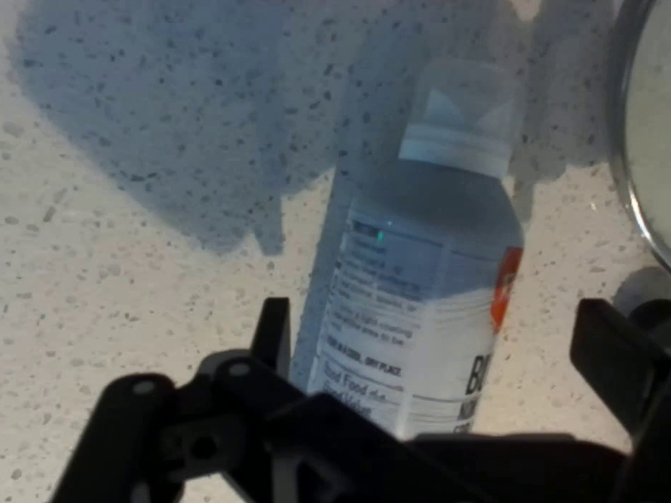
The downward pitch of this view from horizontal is 75°.
